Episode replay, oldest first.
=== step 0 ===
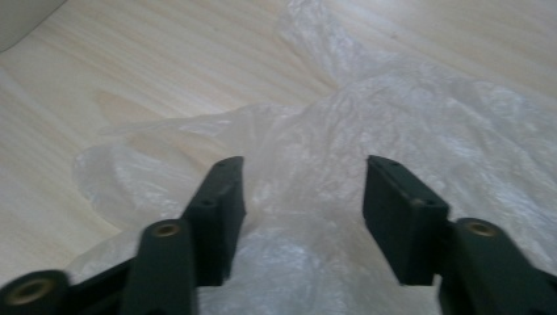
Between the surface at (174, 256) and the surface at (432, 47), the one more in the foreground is the surface at (174, 256).
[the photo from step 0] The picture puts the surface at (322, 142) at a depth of 5.6 inches.
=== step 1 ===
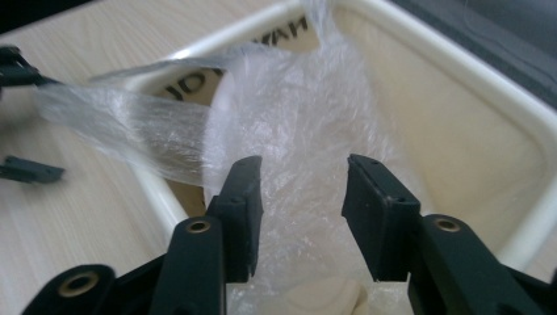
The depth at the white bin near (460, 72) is 5.7 inches.
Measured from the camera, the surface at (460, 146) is 6.5 inches away.
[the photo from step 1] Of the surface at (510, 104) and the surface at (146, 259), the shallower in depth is the surface at (510, 104).
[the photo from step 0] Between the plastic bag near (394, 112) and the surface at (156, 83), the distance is 4.9 inches.
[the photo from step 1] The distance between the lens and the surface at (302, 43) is 7.3 inches.
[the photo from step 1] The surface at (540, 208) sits 4.1 inches from the camera.
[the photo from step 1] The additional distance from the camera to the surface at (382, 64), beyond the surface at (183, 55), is 1.5 inches.
